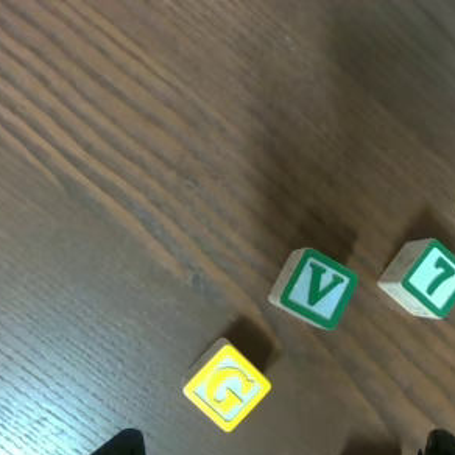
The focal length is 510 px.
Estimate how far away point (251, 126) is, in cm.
26.4
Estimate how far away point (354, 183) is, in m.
0.274
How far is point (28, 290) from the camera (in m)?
0.243
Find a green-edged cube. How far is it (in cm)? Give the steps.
Position in the image: (315, 285)
Edges: (299, 318), (329, 258)
Size in pixels = sqrt((329 - 299)^2 + (318 - 258)^2) = 67 px
True size: about 3.2 cm
Distance = focal length * true size / size in pixels = 510 * 3.2 / 67 = 24.4 cm
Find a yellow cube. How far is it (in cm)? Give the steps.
Position in the image: (229, 387)
Edges: (201, 410), (247, 362)
Size in pixels = sqrt((247 - 201)^2 + (410 - 362)^2) = 66 px
True size: about 3.0 cm
Distance = focal length * true size / size in pixels = 510 * 3.0 / 66 = 23.2 cm
